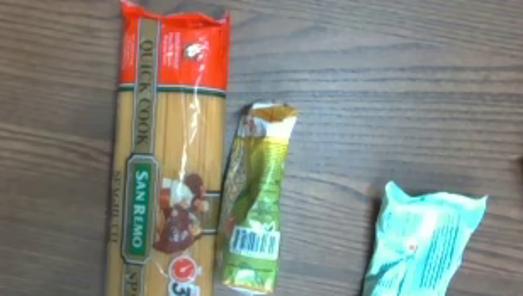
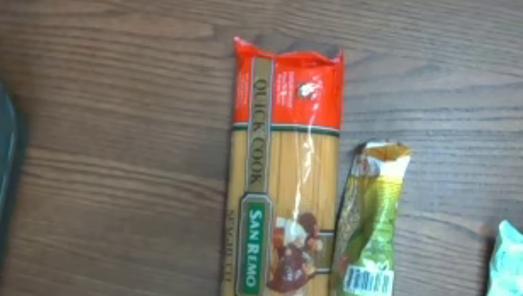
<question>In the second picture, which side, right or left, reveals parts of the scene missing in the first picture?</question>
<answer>left</answer>
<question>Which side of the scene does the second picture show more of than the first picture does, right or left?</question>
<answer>left</answer>
